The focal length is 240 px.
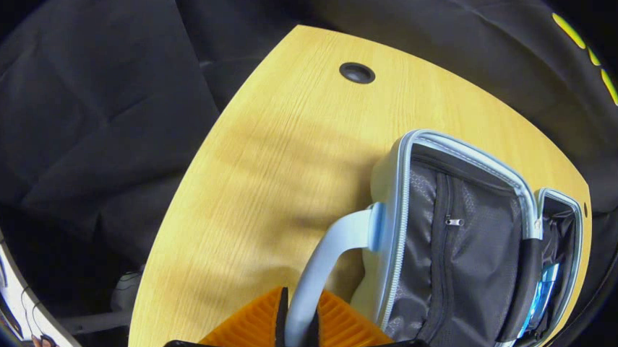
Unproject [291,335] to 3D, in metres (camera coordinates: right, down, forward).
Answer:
(-0.008, 0.090, 0.087)

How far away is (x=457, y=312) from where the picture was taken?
146mm

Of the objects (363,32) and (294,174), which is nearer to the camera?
(294,174)

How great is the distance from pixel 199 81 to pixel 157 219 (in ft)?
1.929

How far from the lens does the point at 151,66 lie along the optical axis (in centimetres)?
37.3

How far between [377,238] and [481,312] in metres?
0.169

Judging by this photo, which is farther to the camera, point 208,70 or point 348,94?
point 208,70

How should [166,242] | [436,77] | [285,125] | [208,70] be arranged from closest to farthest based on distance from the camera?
1. [166,242]
2. [285,125]
3. [436,77]
4. [208,70]

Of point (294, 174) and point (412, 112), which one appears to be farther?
point (412, 112)

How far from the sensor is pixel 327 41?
35.6cm

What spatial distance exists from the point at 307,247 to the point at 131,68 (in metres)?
0.534

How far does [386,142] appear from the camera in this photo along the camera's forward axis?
0.269m

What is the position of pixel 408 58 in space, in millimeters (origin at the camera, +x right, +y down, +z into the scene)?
(188, -255, 365)

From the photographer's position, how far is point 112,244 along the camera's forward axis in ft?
2.059

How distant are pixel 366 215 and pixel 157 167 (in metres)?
0.694

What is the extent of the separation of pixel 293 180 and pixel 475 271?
0.715 feet

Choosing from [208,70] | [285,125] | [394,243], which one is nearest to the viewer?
[394,243]

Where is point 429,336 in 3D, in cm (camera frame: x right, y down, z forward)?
(11.3, 16.3, 13.7)

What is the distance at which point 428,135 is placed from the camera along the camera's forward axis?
0.583ft

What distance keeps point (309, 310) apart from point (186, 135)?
64.2 cm

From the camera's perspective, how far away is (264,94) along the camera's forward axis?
11.13 inches

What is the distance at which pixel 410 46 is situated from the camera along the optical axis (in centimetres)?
35.7

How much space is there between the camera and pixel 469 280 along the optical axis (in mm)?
160
